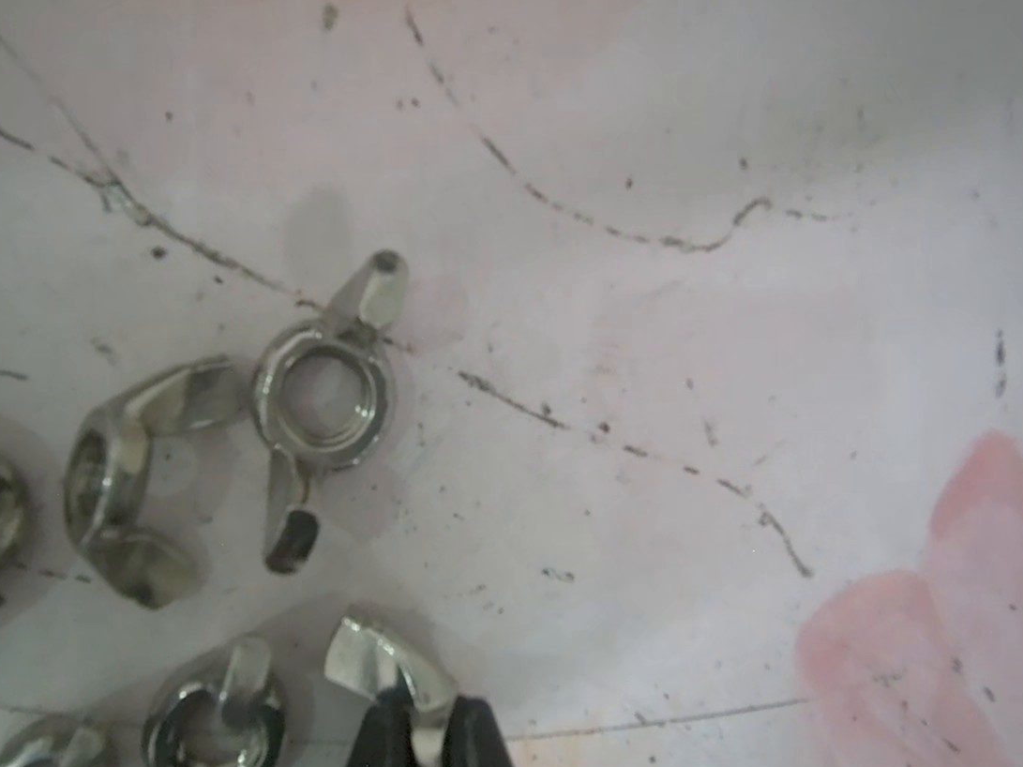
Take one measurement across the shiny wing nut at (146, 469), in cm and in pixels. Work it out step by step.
Actual size ≈ 2.9 cm
Endpoints: (115, 588), (173, 368)
Apparent size = √((173 − 115)² + (588 − 368)²) = 228 px
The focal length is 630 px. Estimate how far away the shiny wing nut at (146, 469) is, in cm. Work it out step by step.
Depth = focal length × actual size ÷ apparent size = 630 × 2.9 ÷ 228 = 8.0 cm
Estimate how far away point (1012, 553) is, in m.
0.14
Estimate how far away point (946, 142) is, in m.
0.12
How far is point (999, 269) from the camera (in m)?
0.13
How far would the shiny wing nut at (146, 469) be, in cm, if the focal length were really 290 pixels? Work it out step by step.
Depth = focal length × actual size ÷ apparent size = 290 × 2.9 ÷ 228 = 3.7 cm
